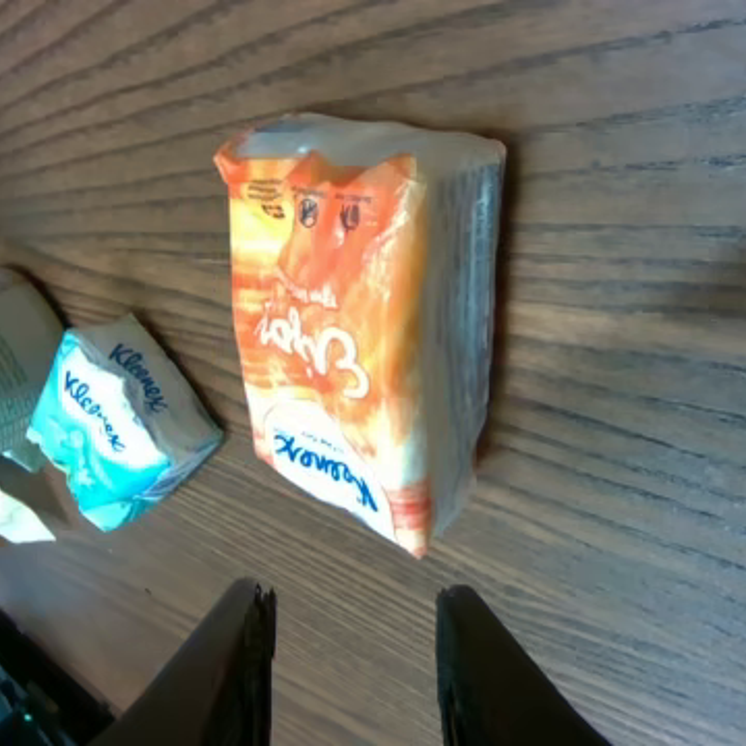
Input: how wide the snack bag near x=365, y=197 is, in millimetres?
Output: around 51 millimetres
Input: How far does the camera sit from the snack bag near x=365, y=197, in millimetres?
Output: around 103 millimetres
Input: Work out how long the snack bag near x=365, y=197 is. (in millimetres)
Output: around 72 millimetres
